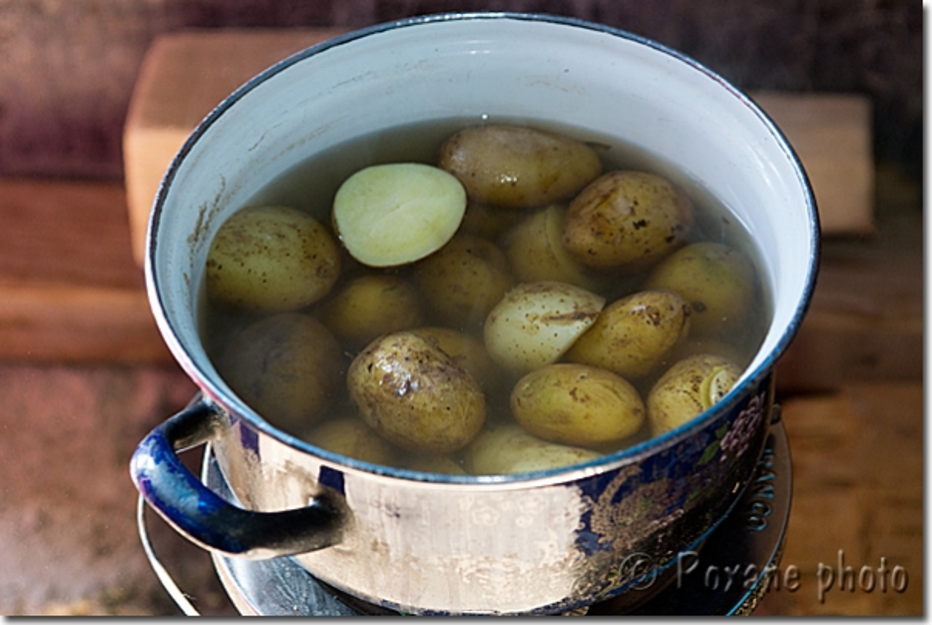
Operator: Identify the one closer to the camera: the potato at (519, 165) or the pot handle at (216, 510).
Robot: the pot handle
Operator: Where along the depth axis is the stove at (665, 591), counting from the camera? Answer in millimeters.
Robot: 548 mm
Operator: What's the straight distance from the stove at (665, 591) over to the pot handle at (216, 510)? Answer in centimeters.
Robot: 17.8 cm
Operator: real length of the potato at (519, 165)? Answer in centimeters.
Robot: 6.4 cm
